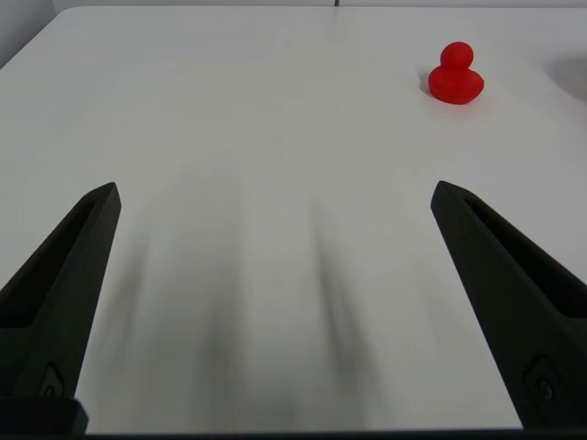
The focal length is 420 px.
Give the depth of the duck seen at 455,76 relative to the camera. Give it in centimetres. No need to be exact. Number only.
36
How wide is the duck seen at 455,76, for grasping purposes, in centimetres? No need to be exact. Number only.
4
